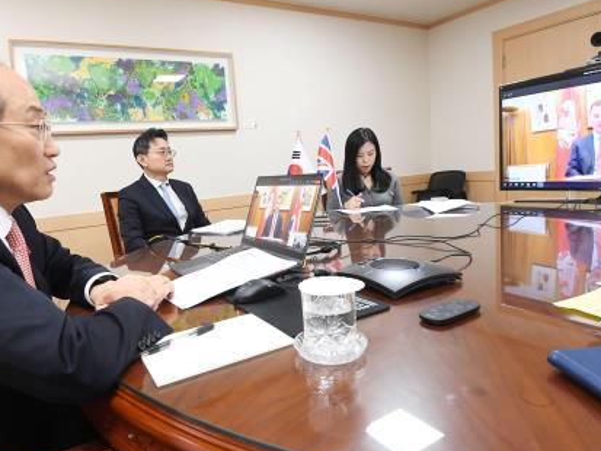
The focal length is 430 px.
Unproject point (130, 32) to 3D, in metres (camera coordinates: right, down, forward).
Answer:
(-1.32, -1.49, 3.22)

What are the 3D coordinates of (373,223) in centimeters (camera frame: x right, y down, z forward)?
(32, -1, 198)

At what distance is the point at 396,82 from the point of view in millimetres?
4898

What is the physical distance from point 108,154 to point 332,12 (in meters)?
2.60

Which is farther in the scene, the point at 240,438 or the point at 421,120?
the point at 421,120

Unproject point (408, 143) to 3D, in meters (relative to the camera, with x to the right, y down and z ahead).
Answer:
(1.21, -0.94, 5.06)

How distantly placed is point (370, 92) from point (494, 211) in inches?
112

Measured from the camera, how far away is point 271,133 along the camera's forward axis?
399 cm

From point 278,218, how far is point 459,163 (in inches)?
167

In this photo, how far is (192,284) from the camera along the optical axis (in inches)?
40.7

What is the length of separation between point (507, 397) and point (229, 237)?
146cm

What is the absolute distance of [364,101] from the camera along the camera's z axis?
4.65 m

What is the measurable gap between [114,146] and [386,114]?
2.94 metres

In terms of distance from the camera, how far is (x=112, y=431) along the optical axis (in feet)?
1.94

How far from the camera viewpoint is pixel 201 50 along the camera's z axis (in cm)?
354

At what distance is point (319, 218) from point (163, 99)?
1909 millimetres

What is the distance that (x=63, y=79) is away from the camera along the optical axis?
2.96 meters

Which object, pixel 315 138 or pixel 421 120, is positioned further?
pixel 421 120

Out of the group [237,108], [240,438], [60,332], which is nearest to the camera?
[240,438]

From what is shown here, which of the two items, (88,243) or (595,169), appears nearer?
(595,169)

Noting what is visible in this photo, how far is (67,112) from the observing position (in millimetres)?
2987

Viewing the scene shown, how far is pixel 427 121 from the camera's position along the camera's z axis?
520 cm

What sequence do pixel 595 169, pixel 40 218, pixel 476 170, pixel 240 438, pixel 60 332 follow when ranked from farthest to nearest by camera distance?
1. pixel 476 170
2. pixel 40 218
3. pixel 595 169
4. pixel 60 332
5. pixel 240 438
